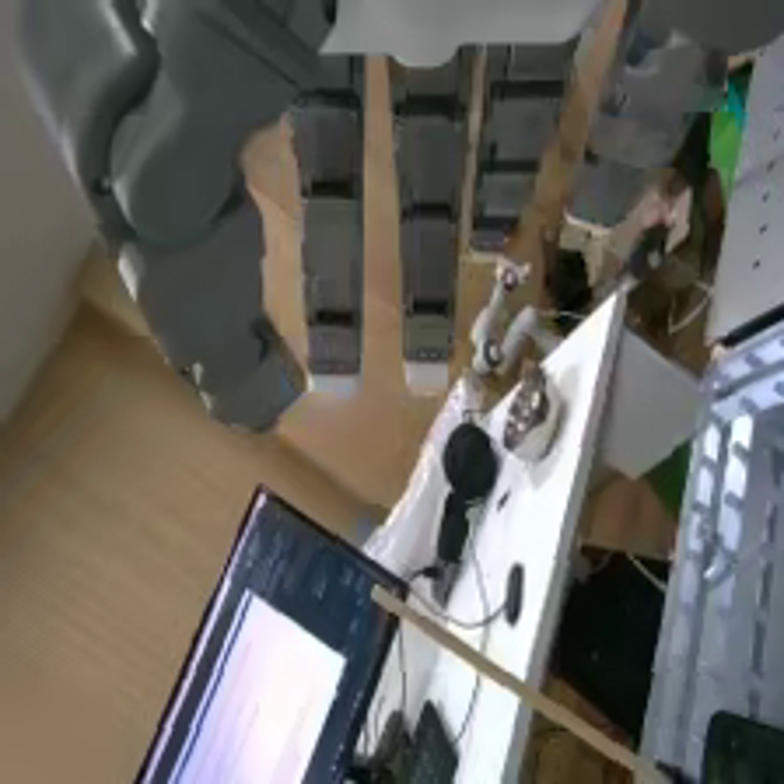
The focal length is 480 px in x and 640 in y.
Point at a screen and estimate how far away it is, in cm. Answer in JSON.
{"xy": [264, 673], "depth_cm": 85.3}
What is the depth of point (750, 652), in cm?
24.4
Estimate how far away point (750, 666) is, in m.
0.243
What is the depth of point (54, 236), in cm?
210.7
